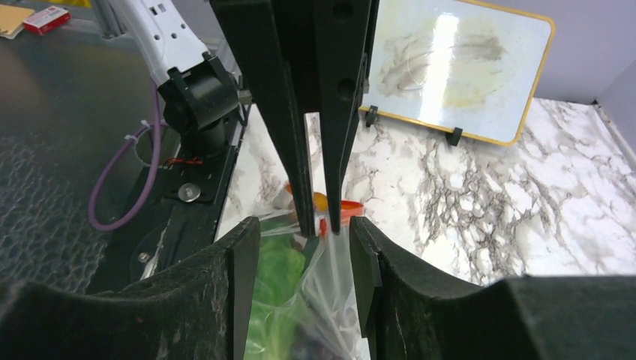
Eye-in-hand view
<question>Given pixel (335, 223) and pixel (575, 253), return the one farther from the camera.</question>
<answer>pixel (575, 253)</answer>
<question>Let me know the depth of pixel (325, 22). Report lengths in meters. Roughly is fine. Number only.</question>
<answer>0.12</answer>
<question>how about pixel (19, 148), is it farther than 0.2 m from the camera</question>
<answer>Yes</answer>
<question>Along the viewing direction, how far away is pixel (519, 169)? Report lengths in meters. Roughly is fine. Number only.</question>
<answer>0.56</answer>
